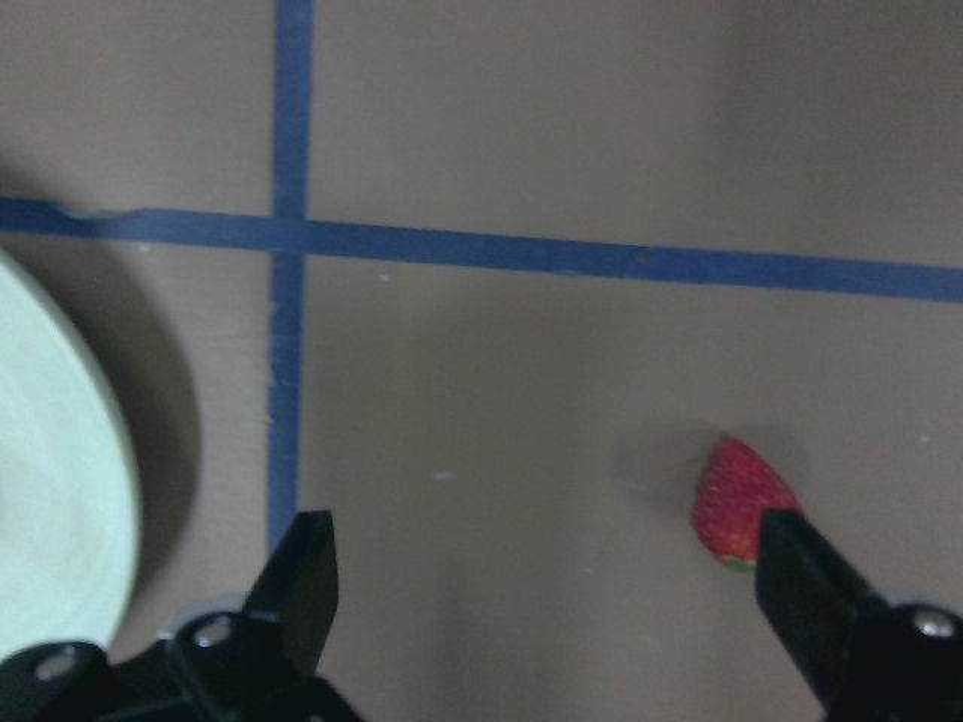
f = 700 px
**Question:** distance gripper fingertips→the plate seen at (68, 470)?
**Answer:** 15 centimeters.

